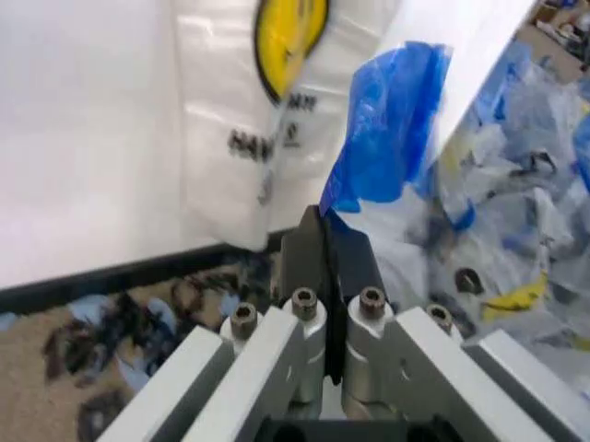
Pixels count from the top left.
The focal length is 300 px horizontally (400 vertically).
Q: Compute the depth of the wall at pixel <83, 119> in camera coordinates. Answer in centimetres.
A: 32.2
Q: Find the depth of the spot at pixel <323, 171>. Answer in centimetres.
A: 54.7
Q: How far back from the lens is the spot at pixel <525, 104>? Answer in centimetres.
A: 88.5
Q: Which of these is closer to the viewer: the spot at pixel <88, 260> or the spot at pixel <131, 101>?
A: spot at pixel <131, 101>
